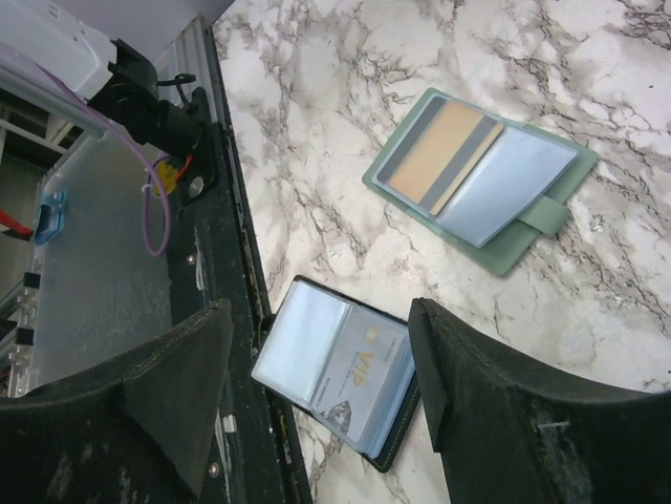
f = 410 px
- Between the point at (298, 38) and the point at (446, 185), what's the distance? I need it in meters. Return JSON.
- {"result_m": 0.328}
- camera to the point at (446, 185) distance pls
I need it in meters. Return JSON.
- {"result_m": 0.320}
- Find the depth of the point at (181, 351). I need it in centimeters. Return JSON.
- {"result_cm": 10.2}
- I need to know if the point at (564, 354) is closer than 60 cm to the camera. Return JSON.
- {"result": true}
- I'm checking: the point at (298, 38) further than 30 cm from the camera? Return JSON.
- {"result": true}
